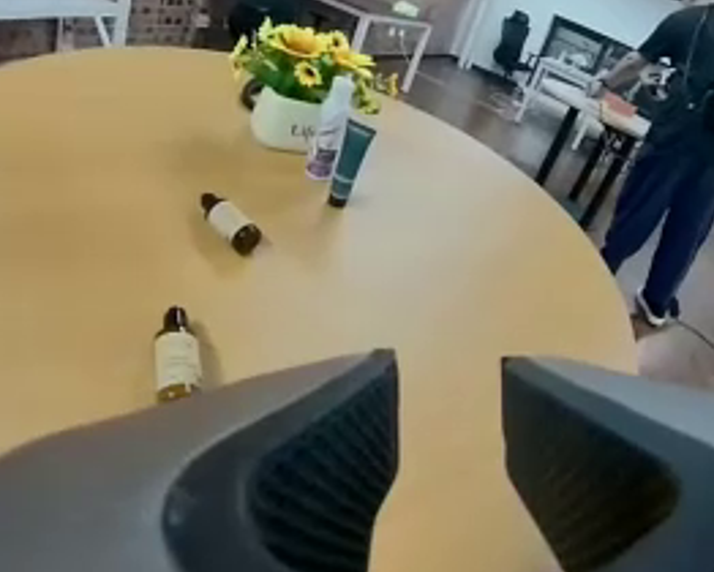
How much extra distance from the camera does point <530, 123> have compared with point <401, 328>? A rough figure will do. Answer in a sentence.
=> I'd say 3.6m.
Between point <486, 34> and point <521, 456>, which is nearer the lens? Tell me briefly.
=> Looks like point <521, 456>.
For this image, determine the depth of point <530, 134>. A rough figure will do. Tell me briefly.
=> Roughly 3.7m from the viewpoint.
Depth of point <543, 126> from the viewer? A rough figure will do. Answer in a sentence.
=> I'd say 4.1m.
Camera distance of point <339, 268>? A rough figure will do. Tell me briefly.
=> 0.4m, roughly.
